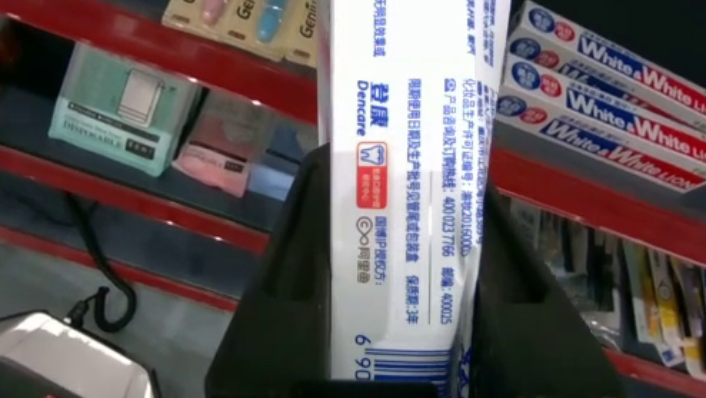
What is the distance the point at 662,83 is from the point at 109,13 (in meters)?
0.468

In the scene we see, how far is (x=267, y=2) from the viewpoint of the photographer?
1.248 ft

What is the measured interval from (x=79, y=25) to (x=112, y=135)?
375mm

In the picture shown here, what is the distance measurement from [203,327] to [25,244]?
44.4 cm

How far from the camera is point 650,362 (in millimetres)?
827

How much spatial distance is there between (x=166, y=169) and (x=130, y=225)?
43.0 centimetres

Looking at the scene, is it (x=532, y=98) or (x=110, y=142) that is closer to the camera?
(x=532, y=98)

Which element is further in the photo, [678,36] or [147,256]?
[147,256]

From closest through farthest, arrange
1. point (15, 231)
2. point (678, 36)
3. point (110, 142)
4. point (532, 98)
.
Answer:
1. point (532, 98)
2. point (678, 36)
3. point (110, 142)
4. point (15, 231)

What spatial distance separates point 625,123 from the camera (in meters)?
0.382

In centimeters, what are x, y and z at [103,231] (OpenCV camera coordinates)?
(-58.1, 7.5, 106.9)

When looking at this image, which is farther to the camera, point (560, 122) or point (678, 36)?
point (678, 36)

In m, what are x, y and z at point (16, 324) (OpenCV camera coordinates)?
(-0.634, 0.235, 0.868)

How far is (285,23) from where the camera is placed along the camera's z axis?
37.7 centimetres

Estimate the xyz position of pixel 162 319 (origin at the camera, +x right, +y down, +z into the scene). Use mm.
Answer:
(-461, 290, 1119)

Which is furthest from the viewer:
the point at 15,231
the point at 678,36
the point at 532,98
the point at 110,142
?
the point at 15,231

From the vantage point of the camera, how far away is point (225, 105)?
76.8 cm

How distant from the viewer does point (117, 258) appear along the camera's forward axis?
3.470 feet

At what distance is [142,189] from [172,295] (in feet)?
1.642

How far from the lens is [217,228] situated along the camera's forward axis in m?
0.752

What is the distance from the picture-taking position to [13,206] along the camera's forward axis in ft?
3.294

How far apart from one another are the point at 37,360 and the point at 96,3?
2.527 ft

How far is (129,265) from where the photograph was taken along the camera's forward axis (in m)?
1.059
